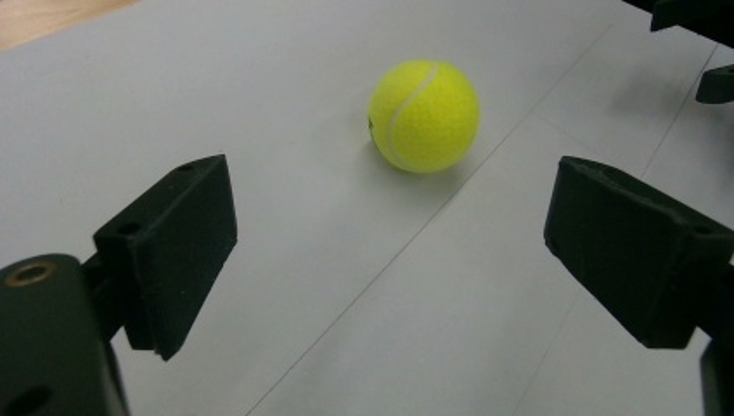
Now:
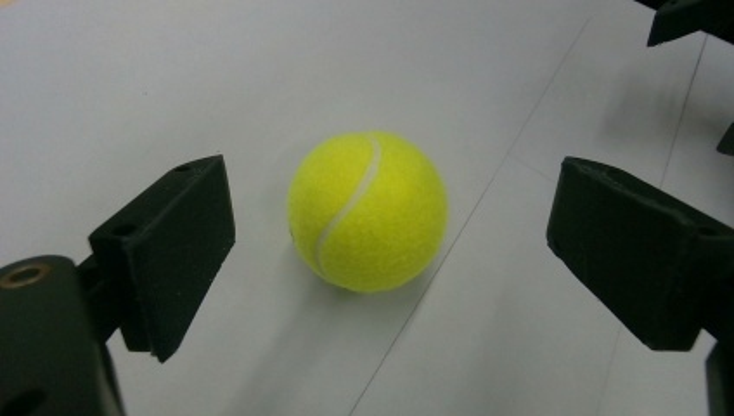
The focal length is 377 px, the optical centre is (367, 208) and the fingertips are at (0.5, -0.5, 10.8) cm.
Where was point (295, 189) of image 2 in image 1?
[377, 89]
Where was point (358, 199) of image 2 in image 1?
[420, 90]
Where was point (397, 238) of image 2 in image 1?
[444, 117]
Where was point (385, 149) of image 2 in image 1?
[440, 65]
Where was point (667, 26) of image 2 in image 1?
[665, 15]
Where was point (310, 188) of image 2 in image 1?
[388, 85]
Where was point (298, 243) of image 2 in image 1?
[376, 125]
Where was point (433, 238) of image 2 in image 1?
[468, 126]
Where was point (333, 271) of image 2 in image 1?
[399, 141]
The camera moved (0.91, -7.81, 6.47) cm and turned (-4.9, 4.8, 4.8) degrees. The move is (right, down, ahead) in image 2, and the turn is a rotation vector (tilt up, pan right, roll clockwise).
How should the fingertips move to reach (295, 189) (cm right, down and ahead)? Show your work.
Same point in image 1: (377, 89)
Lens distortion: small
Without the rotation = (377, 89) rotated by (4.9, -4.8, -4.8) degrees = (333, 53)
Disparity in y = 53 - 189 = -136 px
Pixels from centre = 53 - 208 = -155 px
Depth = (focal length * move down - pixels from centre * move ahead) / disparity = (377 * (-7.81) - (-155) * 6.47) / (-136) = (-2944.37 - (-1002.85)) / (-136) = -1941.52 / (-136) = 14.3 cm
Right of the camera = (x - centre x) * depth / focal length = (295 - 367) * 14.3 / 377 = -2.7 cm
Down from the camera = (y - centre y) * depth / focal length = (189 - 208) * 14.3 / 377 = -0.7 cm
From the fingertips = (right, down, depth) - fingertips = (-2.7, -0.7, 14.3) - (0.5, -0.5, 10.8) = (-3.2, -0.2, 3.5) cm
Would closing now pinch that exact spot? no
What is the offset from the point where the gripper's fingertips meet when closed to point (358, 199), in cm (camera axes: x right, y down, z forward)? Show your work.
Same point in image 1: (420, 90)
Lens distortion: small
Without the rotation = (420, 90) rotated by (4.9, -4.8, -4.8) degrees = (378, 52)
Disparity in y = 52 - 199 = -147 px
Pixels from centre = 52 - 208 = -156 px
Depth = (focal length * move down - pixels from centre * move ahead) / disparity = (377 * (-7.81) - (-156) * 6.47) / (-147) = (-2944.37 - (-1009.32)) / (-147) = -1935.05 / (-147) = 13.2 cm
Right of the camera = (x - centre x) * depth / focal length = (358 - 367) * 13.2 / 377 = -0.3 cm
Down from the camera = (y - centre y) * depth / focal length = (199 - 208) * 13.2 / 377 = -0.3 cm
From the fingertips = (right, down, depth) - fingertips = (-0.3, -0.3, 13.2) - (0.5, -0.5, 10.8) = (-0.8, 0.2, 2.4) cm
Would closing now pinch that exact spot? no
